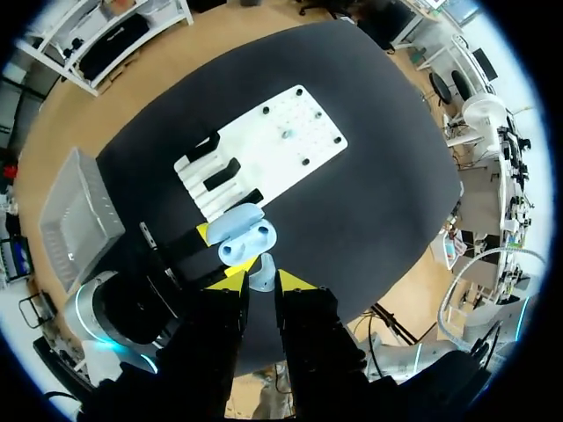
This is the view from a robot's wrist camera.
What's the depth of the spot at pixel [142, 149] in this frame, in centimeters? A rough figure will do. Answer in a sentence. The estimated depth of the spot at pixel [142, 149] from the camera is 31 cm.
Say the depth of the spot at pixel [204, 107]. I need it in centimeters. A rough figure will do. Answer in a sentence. The spot at pixel [204, 107] has a depth from the camera of 31 cm.
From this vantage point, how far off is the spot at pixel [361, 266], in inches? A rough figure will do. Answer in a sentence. The z-distance from the camera to the spot at pixel [361, 266] is 13 in.
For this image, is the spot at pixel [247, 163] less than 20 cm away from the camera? Nope
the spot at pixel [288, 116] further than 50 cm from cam Nope
